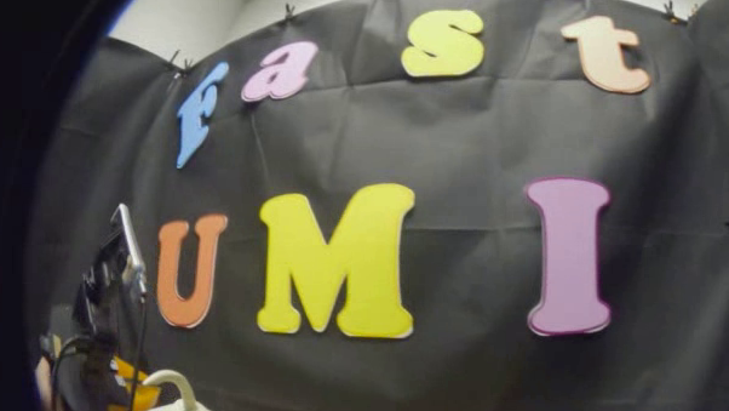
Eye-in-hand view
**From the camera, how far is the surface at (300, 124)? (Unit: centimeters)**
95.5 cm.

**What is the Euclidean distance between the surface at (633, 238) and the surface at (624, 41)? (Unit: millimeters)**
652 mm.

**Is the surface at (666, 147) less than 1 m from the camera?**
Yes.

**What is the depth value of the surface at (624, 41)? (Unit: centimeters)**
78.6 cm.

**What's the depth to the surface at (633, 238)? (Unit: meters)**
0.616 m.

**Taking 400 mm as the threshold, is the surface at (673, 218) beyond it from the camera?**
Yes.

